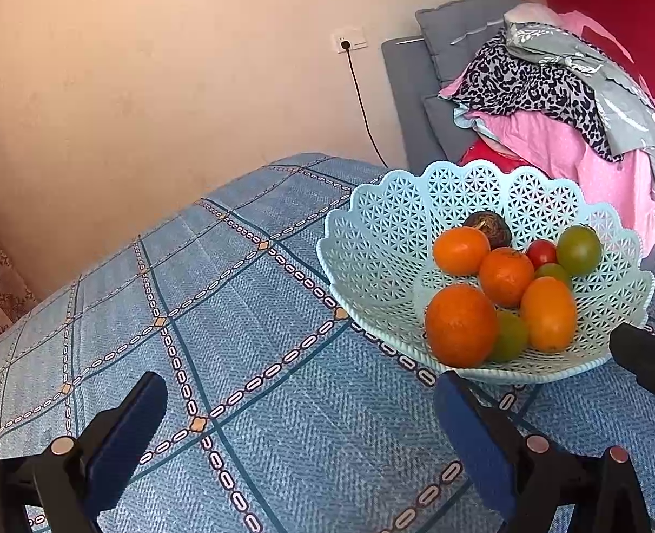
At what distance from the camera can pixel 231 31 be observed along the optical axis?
3.127ft

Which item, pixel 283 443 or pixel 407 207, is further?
pixel 407 207

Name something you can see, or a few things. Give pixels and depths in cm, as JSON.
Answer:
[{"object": "pale blue lattice basket", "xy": [386, 241], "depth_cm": 25.7}, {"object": "blue patterned tablecloth", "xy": [246, 441], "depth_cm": 17.9}]

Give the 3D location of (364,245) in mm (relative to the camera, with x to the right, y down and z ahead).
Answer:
(27, -16, 242)

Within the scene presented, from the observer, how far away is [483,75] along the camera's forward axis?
1165 millimetres

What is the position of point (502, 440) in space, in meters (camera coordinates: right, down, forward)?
(0.047, 0.044, 0.070)

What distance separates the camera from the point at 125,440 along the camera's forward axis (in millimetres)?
73

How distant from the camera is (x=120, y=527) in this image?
0.132m

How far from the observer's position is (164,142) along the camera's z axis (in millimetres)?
996

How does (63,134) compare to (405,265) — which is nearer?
(405,265)

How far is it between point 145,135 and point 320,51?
0.767m

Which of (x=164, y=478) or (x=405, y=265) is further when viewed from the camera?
(x=405, y=265)

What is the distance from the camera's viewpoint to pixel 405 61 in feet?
4.271

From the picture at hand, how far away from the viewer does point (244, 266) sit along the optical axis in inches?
12.61

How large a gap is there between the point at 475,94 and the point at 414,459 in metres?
1.451

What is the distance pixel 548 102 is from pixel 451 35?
0.584 meters

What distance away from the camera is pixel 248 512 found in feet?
0.467

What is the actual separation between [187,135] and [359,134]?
75.5cm
